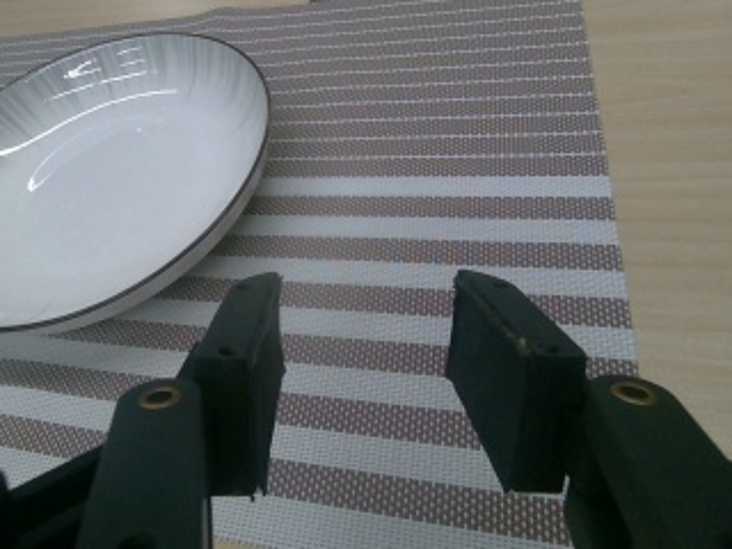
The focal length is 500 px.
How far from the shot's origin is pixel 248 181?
18.9cm

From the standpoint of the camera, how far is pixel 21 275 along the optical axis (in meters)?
0.217

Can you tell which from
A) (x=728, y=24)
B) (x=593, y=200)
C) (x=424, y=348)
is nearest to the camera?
(x=424, y=348)

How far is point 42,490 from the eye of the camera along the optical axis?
0.058m

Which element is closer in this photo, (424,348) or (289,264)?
(424,348)

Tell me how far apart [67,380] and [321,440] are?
0.108 m

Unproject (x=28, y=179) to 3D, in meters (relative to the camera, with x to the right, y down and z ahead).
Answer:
(-0.182, -0.052, 0.252)

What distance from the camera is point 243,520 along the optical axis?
154 mm

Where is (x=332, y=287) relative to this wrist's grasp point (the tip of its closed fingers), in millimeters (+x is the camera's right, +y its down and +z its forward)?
(-12, -2, 84)

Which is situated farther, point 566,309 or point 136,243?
point 136,243

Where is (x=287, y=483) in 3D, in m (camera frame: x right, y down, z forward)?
(-0.026, 0.068, 0.159)

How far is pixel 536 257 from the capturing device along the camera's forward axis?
0.192 metres

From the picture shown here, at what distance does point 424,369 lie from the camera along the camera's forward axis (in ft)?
0.571

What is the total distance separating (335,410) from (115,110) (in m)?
0.213

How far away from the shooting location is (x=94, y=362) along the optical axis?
19.2cm

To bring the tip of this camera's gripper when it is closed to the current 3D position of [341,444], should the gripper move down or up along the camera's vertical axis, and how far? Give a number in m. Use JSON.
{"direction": "down", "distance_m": 0.049}

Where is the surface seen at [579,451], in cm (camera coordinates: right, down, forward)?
(3.0, 2.5, 7.2)

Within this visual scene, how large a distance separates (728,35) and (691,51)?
0.74 inches

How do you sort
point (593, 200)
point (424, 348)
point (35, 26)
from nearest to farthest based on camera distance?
1. point (424, 348)
2. point (593, 200)
3. point (35, 26)

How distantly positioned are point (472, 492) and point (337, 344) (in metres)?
0.066

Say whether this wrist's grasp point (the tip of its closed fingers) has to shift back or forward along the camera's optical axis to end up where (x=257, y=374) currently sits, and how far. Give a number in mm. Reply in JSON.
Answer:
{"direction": "back", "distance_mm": 38}

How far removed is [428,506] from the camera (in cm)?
15.1

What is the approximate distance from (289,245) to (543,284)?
0.101 m

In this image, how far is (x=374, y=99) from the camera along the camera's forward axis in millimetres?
255

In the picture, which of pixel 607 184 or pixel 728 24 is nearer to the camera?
pixel 607 184

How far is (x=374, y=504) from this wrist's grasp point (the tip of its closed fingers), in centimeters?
7.5
